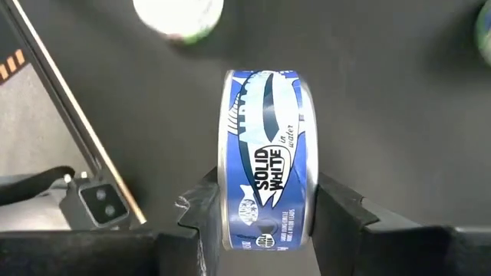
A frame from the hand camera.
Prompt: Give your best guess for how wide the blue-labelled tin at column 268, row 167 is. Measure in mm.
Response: Roughly 33 millimetres

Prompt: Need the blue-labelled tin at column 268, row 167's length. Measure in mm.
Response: Roughly 69 millimetres

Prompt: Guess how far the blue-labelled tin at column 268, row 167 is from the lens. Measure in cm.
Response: Roughly 8.2 centimetres

